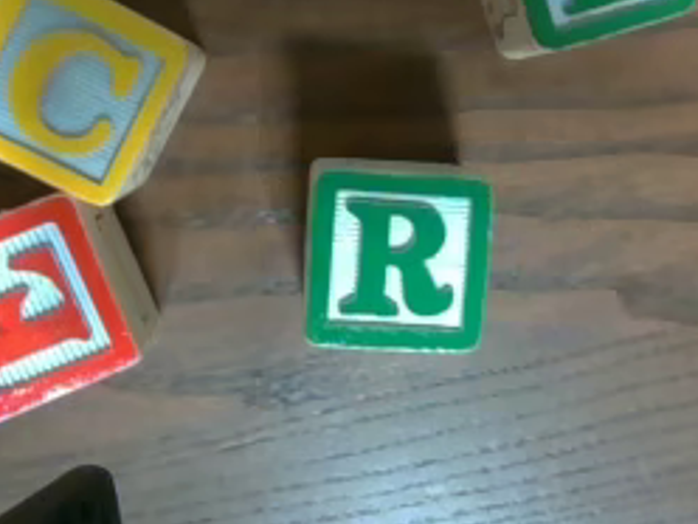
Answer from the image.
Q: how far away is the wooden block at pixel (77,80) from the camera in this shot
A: approx. 5.6 inches
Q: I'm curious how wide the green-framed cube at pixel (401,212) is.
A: approx. 1.2 inches
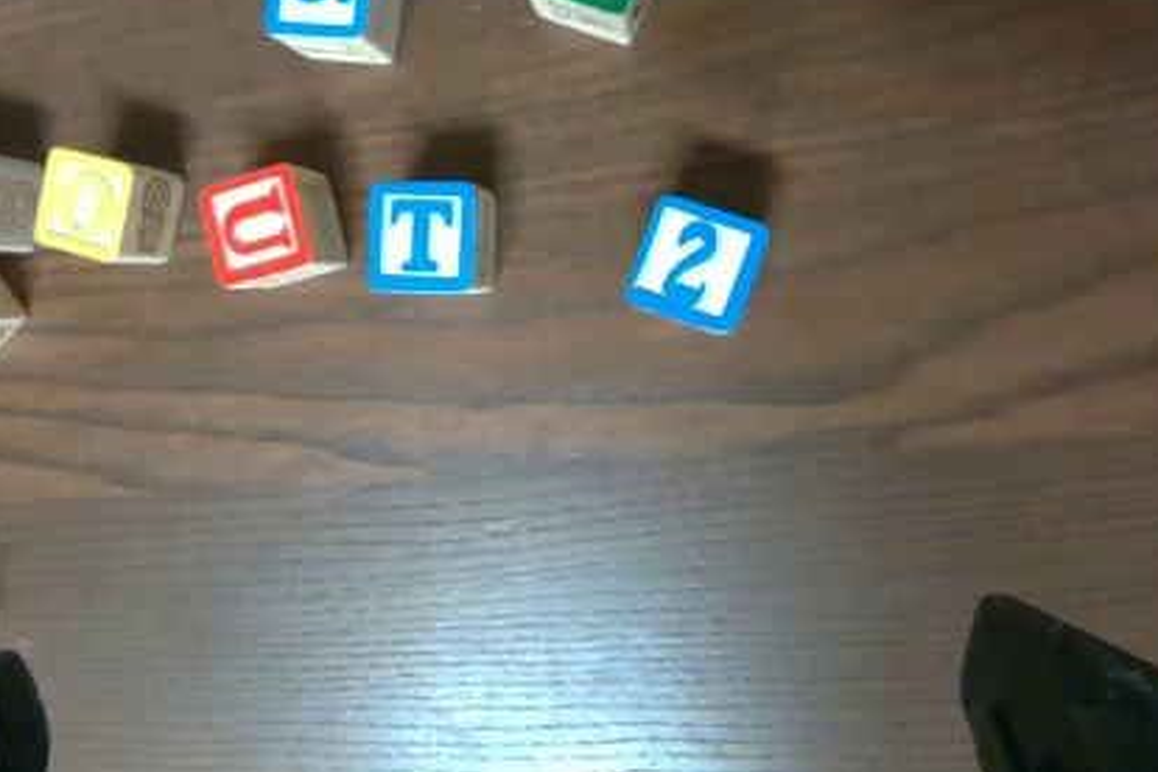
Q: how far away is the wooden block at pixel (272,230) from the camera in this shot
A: approx. 10.2 inches
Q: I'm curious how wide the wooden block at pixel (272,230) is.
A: approx. 1.5 inches
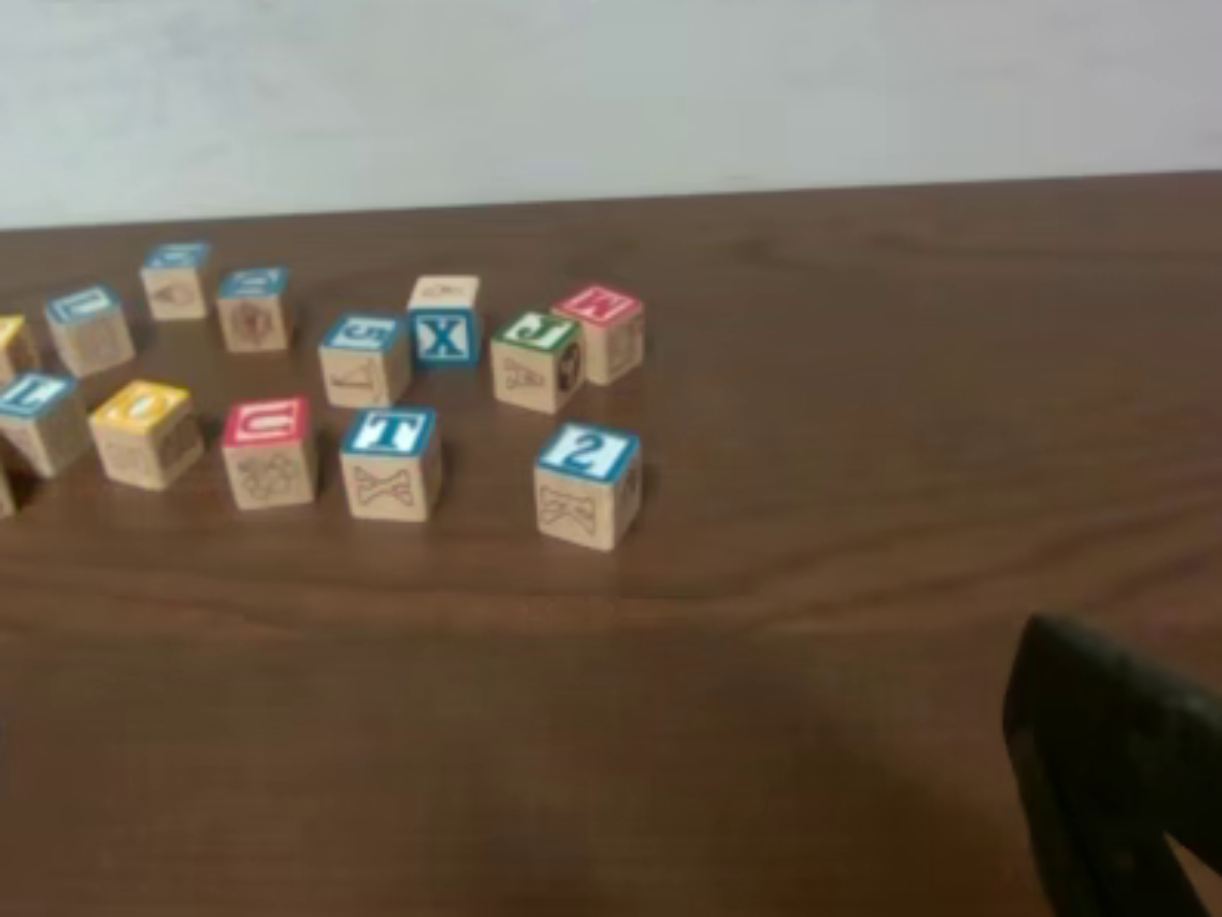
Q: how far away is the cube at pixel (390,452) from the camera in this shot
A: approx. 14.2 inches
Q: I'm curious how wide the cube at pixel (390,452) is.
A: approx. 1.4 inches
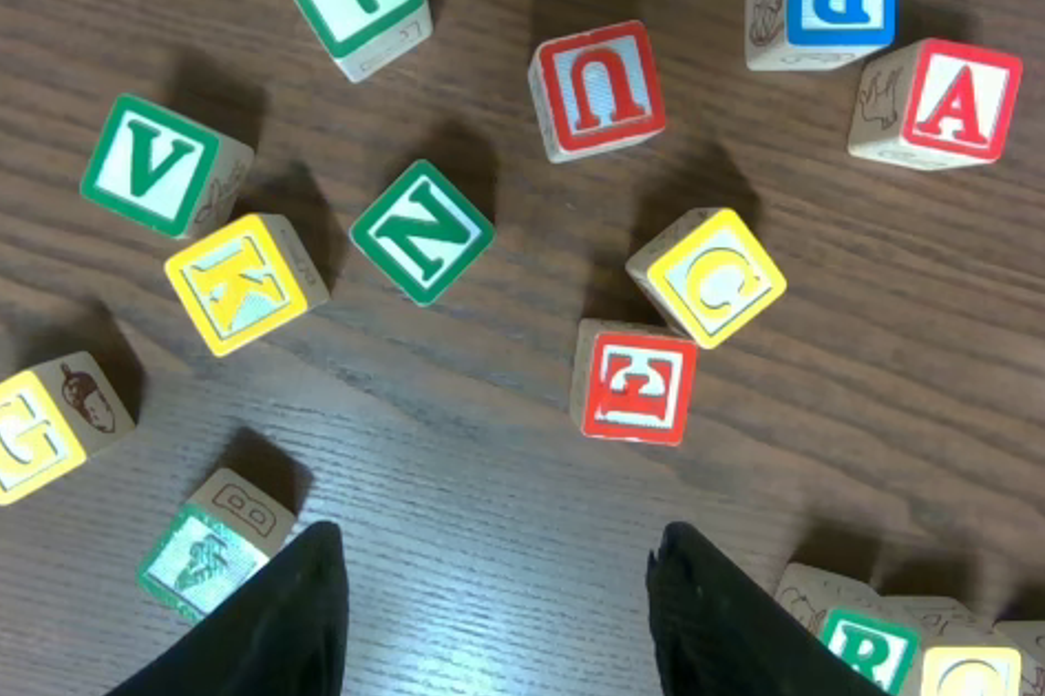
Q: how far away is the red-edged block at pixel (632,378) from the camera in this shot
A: approx. 7.9 inches
